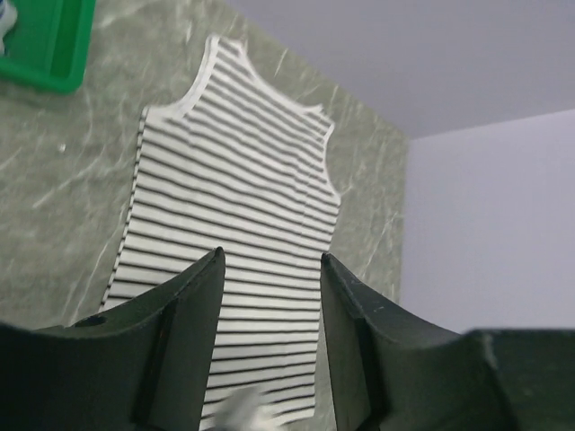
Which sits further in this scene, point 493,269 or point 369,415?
point 493,269

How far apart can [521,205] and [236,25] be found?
0.69 m

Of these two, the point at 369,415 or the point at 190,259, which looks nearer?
the point at 369,415

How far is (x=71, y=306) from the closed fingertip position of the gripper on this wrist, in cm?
31.0

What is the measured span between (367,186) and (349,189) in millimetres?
77

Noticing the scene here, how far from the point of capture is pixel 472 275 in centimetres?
80.7

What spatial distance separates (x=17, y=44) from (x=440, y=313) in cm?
89.7

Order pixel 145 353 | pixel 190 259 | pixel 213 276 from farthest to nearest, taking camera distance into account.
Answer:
pixel 190 259
pixel 213 276
pixel 145 353

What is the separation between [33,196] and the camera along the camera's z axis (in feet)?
1.11

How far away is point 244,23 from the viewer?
0.54 metres

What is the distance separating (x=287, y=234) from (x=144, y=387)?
20.84 inches

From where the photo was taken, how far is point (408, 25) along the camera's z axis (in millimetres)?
537

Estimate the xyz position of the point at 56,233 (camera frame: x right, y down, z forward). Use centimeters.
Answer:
(-23.2, 1.5, 35.1)

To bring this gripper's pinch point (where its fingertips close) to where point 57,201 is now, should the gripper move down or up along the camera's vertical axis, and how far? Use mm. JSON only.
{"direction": "up", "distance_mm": 34}

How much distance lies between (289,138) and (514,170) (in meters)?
0.54

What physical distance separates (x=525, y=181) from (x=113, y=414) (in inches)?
35.71

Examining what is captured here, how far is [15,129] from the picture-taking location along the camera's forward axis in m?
0.33

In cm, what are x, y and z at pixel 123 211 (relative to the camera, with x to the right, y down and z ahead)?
(-18.6, -0.7, 40.0)

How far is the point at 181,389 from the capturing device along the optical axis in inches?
3.60

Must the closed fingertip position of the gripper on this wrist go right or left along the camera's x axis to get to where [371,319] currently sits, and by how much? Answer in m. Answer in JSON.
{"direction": "right", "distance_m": 0.025}

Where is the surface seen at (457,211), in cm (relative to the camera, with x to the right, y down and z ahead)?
(41.8, -1.6, 85.3)

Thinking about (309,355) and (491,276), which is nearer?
(309,355)

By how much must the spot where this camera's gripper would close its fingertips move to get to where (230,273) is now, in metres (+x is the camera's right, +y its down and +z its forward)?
(-0.074, 0.062, 0.356)

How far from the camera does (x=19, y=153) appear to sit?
1.085 feet

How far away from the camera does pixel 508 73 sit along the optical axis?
2.081 ft

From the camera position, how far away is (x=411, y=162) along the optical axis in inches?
37.64

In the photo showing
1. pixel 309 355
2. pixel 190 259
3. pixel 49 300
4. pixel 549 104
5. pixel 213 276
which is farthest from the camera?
pixel 549 104
